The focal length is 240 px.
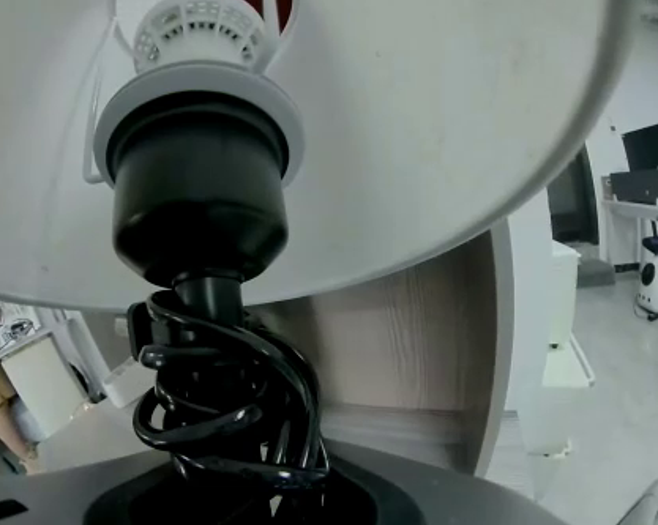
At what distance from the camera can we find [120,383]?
440 millimetres

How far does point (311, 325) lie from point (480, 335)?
227 mm

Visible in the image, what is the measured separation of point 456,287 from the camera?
0.276 meters

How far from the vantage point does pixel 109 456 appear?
249mm

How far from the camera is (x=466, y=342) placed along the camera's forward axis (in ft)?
0.916

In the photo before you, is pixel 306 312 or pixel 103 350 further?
pixel 103 350

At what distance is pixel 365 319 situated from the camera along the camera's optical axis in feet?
1.064

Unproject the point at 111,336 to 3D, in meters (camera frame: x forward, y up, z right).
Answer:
(0.518, -0.205, -0.669)

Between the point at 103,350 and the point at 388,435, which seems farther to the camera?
the point at 103,350

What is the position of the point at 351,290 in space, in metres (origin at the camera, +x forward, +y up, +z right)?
(0.322, -0.037, 0.030)

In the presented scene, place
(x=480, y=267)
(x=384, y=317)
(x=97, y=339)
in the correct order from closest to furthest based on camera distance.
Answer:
1. (x=480, y=267)
2. (x=384, y=317)
3. (x=97, y=339)

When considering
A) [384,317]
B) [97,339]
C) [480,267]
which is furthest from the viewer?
[97,339]

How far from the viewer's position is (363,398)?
352 millimetres

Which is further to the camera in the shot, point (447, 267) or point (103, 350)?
point (103, 350)

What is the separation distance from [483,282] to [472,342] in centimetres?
7.3

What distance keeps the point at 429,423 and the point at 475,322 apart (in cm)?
15.9

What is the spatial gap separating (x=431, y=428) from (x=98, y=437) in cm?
72.9

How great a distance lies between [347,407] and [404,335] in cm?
16.6

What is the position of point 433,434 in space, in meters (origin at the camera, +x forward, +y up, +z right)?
(0.273, -0.222, 0.156)

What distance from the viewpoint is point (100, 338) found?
0.485 metres

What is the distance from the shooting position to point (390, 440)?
27.8 cm

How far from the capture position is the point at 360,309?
32.3cm

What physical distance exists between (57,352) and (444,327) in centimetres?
173.6
